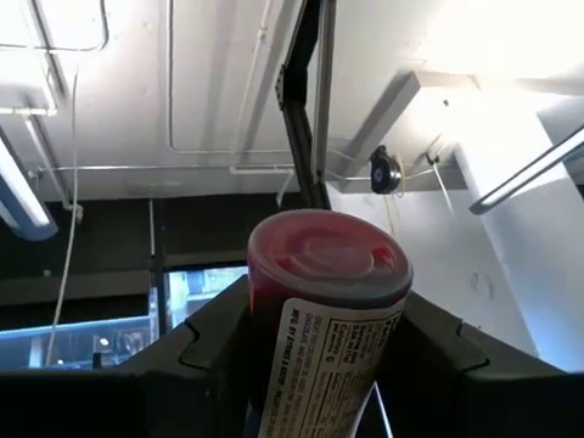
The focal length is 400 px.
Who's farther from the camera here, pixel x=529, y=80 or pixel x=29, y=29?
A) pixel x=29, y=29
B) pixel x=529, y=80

B

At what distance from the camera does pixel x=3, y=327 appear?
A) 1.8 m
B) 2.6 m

B

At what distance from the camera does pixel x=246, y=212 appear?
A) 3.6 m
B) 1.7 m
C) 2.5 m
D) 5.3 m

A

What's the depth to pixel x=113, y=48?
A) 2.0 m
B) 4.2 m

A

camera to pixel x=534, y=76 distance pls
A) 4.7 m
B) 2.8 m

B

